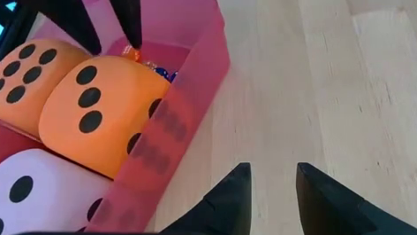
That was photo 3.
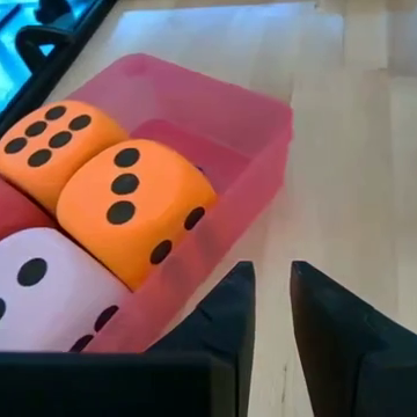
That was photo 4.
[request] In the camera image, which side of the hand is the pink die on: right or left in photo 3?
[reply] Left.
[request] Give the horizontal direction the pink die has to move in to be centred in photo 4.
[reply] Right.
